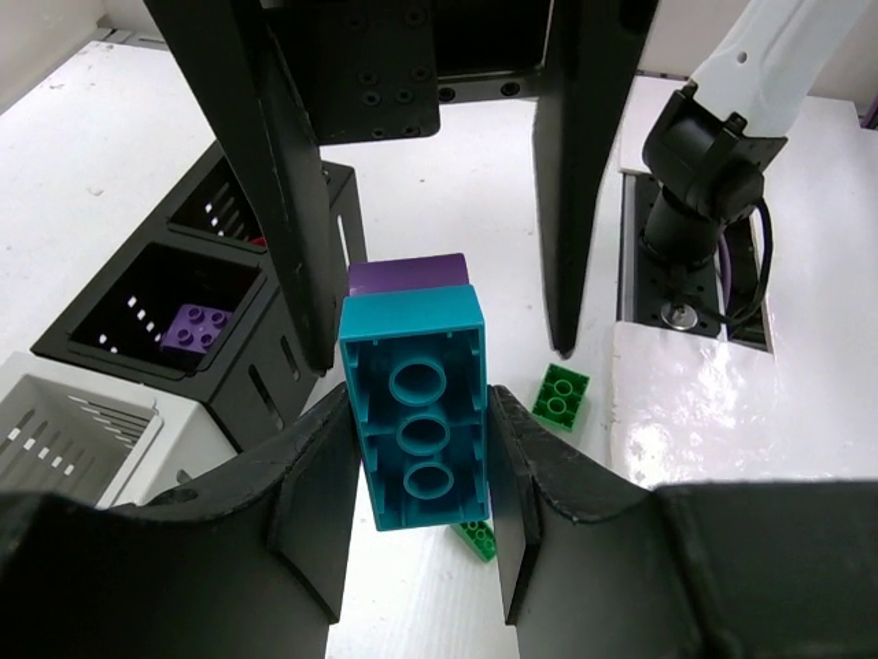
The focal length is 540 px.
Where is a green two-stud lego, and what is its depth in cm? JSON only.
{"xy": [563, 390], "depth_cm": 40.2}
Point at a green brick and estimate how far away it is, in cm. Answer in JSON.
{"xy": [476, 534], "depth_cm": 34.1}
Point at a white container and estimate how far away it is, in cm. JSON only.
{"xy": [102, 440], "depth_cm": 32.4}
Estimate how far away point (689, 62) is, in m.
0.65
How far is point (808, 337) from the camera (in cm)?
44.9
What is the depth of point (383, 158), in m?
0.57
